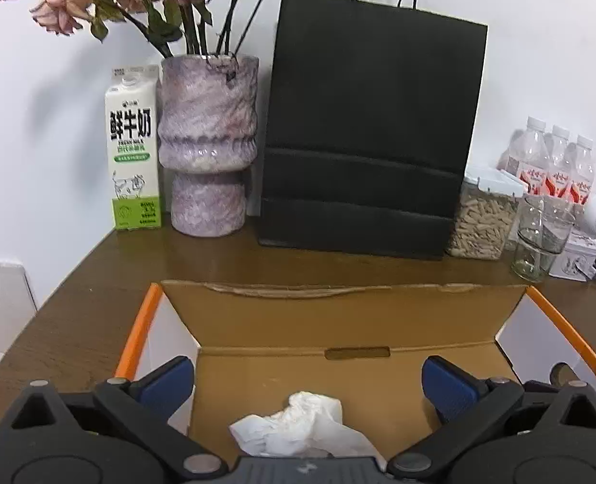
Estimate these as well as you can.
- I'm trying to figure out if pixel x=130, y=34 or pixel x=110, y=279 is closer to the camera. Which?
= pixel x=110, y=279
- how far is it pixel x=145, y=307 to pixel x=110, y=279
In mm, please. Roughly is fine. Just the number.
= 192
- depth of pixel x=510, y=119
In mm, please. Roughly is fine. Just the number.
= 487
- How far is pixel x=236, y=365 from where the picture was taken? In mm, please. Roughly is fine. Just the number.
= 273
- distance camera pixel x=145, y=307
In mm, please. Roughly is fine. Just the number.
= 220
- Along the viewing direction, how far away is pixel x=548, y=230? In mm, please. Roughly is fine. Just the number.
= 430
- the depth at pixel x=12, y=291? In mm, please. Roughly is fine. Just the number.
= 671
